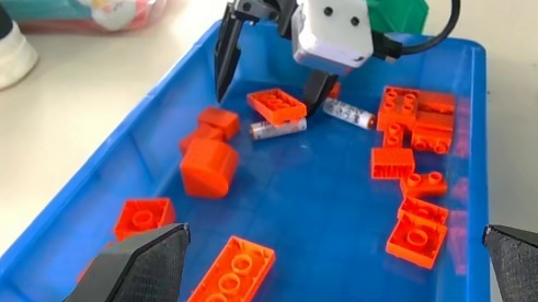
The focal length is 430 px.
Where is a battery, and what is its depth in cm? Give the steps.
Position in the image: (355, 116)
Opposite edges: (323, 103), (375, 123)
Apparent size = sqrt((375 - 323)**2 + (123 - 103)**2) = 56 px
True size ~ 4.6 cm
Distance from the camera = focal length * true size / apparent size = 430 * 4.6 / 56 = 35.3 cm
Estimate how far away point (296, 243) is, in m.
0.267
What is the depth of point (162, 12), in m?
0.512
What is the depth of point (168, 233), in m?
0.094
